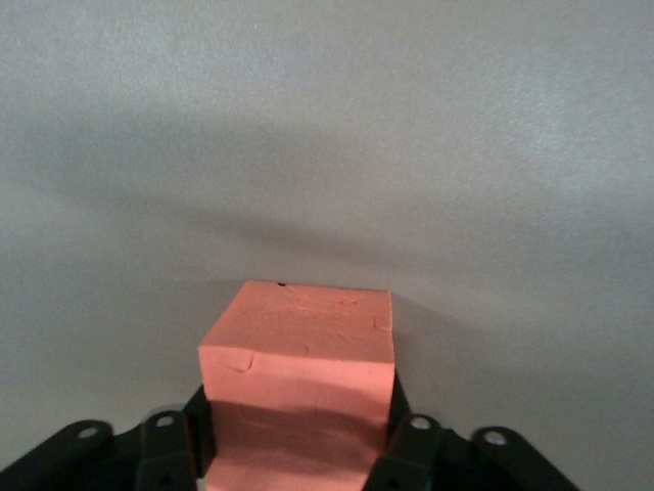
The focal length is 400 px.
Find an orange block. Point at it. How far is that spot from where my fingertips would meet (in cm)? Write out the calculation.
Where the fingertips would meet: pixel (305, 399), depth ~ 16.4 cm
Orange block: pixel (298, 363), depth ~ 12.0 cm
Forward = object depth - fingertip depth = 12.0 - 16.4 = -4.4 cm
Right of the fingertips ~ 0.1 cm
Down from the fingertips ~ -2.8 cm
Straight-line distance = sqrt(forward**2 + right**2 + down**2) = sqrt((-4.4)**2 + 0.1**2 + (-2.8)**2) = 5.2 cm
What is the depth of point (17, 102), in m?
0.162
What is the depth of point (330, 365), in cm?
11.9
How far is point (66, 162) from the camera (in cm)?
16.6
